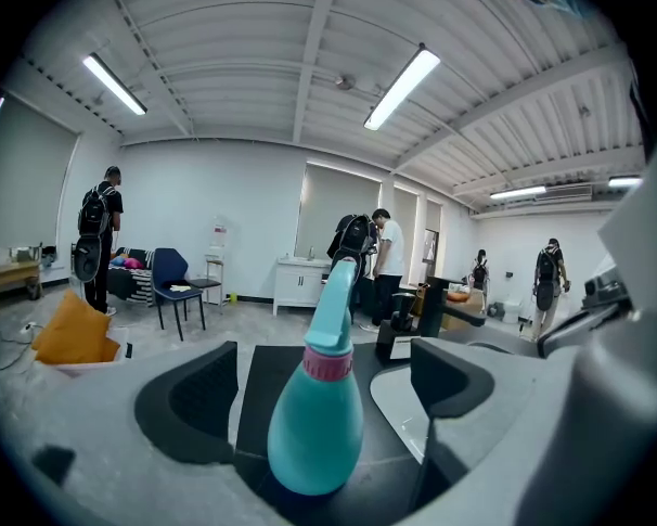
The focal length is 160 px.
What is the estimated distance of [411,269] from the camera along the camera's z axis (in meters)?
3.511

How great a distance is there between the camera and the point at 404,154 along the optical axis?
2527mm

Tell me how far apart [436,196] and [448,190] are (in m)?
0.327

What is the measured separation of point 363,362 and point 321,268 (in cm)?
200.2

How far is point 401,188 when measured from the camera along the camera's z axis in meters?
3.289

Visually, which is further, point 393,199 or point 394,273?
point 393,199

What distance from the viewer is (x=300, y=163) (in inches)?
103.30

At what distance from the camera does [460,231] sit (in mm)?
3639

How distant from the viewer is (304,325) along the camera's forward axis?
6.466 feet

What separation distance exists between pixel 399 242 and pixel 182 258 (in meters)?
2.582

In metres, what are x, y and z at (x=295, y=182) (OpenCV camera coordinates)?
(-0.570, -1.386, 2.628)

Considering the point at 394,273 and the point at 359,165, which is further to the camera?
the point at 359,165

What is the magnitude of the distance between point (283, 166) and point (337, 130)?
42.96 inches

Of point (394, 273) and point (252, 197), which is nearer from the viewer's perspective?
point (394, 273)

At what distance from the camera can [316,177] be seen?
2777 millimetres

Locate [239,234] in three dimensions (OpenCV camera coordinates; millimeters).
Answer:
(-1440, -455, 2427)

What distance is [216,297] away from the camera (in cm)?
204.9

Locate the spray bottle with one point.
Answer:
(316,423)
